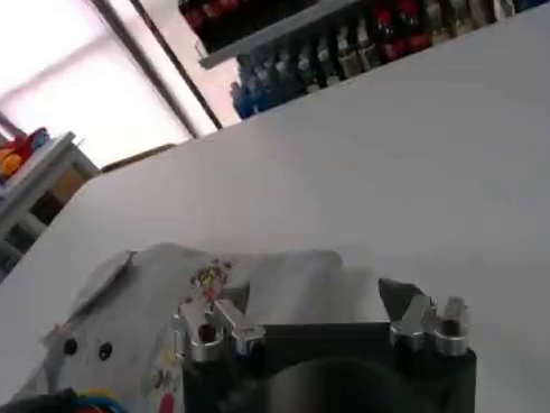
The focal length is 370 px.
**Question:** Could you estimate how far point (145, 140) is from the camera?
A. 54.6 in
B. 100.6 in
**Answer:** B

**Question:** Next: point (468, 85) or point (258, 143), which is closer to the camera?
A. point (468, 85)
B. point (258, 143)
**Answer:** A

**Question:** I'm checking: point (441, 276) further than 6.7 in from the camera?
A. Yes
B. No
**Answer:** A

